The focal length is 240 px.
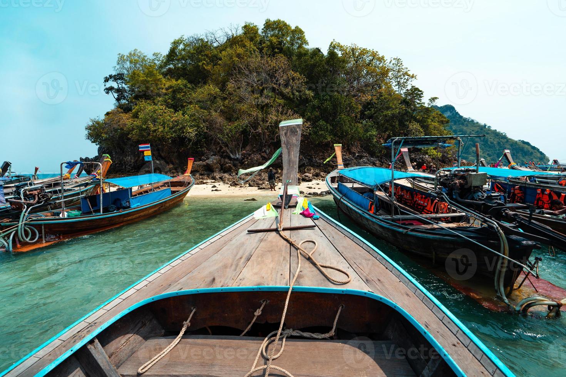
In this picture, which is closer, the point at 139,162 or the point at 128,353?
the point at 128,353

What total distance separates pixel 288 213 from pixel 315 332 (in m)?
3.03

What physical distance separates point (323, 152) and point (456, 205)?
22.6m

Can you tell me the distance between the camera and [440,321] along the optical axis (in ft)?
7.18

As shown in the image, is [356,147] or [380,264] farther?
[356,147]

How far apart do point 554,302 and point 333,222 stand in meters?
4.49

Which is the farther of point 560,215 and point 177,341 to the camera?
point 560,215

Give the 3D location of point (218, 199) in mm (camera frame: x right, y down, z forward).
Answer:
(-4701, 800, 17625)

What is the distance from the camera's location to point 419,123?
30.3 metres

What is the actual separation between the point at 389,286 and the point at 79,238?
12.3 metres

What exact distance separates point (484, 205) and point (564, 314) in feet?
8.24

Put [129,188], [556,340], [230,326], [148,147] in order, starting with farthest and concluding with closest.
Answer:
1. [148,147]
2. [129,188]
3. [556,340]
4. [230,326]

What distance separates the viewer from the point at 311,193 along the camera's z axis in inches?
719

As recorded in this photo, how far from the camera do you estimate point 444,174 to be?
8469mm

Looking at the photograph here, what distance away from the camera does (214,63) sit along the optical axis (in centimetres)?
3253

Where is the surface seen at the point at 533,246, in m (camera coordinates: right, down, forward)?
(4.98, 1.16, 4.81)

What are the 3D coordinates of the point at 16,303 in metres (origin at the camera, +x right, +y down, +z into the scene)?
(-6.37, 2.76, 5.79)

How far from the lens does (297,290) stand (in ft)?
8.37

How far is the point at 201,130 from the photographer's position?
86.3ft

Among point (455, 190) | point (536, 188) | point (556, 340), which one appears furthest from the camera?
point (536, 188)

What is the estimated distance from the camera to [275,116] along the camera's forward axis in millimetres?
23828

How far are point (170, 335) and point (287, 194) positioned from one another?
12.6 ft

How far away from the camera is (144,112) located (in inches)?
1039
